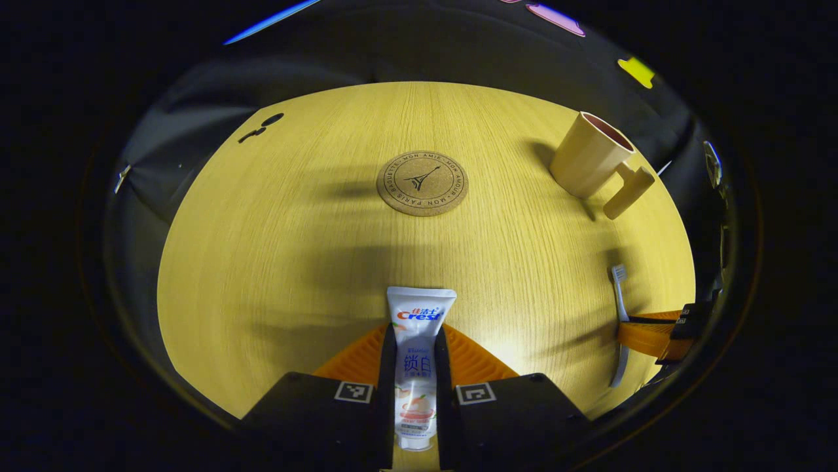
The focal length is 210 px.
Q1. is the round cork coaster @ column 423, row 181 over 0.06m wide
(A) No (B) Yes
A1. (B) Yes

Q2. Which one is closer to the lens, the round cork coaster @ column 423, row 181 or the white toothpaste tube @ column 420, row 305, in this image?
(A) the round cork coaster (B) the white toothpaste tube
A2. (B) the white toothpaste tube

